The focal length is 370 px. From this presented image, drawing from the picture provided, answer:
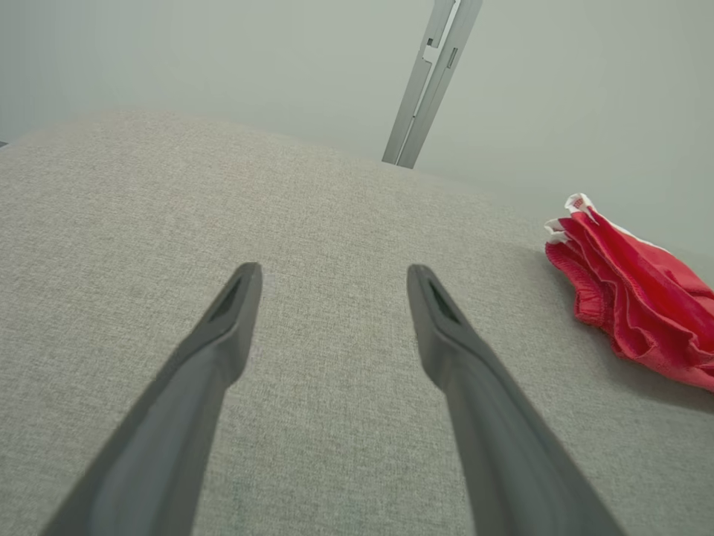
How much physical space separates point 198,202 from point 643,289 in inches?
13.47

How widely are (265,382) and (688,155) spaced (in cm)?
99.9

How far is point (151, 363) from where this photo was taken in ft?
0.588

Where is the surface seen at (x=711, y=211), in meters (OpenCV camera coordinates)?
(0.813, -0.129, 0.866)

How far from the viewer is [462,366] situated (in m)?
0.077

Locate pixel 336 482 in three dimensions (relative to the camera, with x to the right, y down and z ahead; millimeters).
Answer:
(-10, 101, 171)

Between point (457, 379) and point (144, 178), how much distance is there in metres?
0.312

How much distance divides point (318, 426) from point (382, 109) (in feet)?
2.264

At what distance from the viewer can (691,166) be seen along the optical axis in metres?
0.801

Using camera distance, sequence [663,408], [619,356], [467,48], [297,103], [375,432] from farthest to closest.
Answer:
[297,103] > [467,48] > [619,356] > [663,408] > [375,432]

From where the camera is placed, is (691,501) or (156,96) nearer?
(691,501)

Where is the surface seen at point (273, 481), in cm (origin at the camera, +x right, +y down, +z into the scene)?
(-3.8, 9.7, 16.3)

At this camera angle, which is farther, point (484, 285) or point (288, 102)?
point (288, 102)

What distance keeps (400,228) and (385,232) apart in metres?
0.019

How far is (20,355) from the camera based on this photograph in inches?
6.35

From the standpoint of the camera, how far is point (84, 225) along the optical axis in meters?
0.232

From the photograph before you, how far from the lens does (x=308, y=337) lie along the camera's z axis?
0.217m

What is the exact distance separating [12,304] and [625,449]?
1.197 ft

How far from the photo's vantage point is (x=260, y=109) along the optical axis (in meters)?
0.736

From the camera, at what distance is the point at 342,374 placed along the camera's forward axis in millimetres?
207

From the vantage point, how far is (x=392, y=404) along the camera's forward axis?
0.205 m

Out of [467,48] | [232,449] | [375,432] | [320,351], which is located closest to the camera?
[232,449]

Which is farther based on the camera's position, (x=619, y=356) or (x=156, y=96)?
(x=156, y=96)
